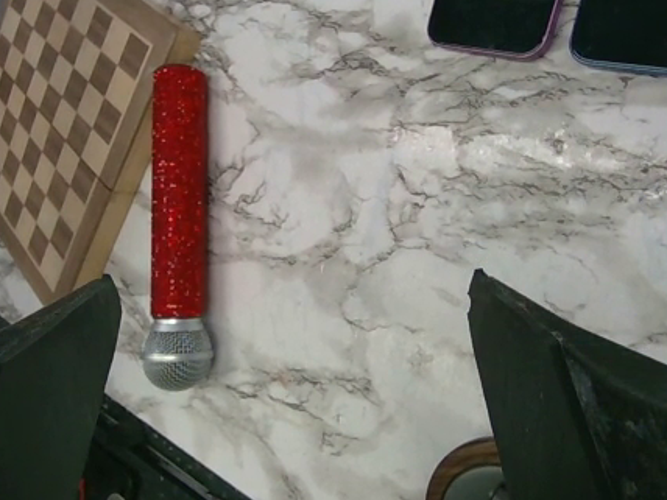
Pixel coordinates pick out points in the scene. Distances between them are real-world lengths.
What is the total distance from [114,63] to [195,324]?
0.760 feet

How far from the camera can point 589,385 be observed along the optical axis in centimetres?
8.6

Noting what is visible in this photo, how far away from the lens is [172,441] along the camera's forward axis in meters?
0.49

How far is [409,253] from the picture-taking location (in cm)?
36.0

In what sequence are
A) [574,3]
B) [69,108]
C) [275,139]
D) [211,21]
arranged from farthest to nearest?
[69,108]
[211,21]
[275,139]
[574,3]

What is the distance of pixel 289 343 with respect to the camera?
0.41 metres

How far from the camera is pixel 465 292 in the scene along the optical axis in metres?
0.34

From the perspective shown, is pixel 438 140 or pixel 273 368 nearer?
pixel 438 140

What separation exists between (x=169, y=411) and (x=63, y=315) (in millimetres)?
398

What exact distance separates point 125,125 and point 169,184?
0.09 metres

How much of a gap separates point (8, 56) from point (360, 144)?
43.6cm

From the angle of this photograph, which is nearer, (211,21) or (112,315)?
(112,315)

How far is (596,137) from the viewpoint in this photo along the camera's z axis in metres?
0.30

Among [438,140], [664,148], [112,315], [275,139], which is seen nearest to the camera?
[112,315]

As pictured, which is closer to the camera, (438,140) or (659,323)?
(659,323)

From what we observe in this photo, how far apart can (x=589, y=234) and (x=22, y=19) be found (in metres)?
0.57

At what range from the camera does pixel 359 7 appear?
0.38 meters

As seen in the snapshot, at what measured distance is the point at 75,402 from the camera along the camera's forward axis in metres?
0.12

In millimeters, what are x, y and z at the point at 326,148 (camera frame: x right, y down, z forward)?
(-5, -66, 396)

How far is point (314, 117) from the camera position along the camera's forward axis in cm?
40.1

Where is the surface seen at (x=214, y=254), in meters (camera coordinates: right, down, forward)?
(-0.089, 0.003, 0.458)

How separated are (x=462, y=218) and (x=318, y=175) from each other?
0.10m

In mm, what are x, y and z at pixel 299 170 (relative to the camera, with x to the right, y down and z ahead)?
(-23, -54, 408)
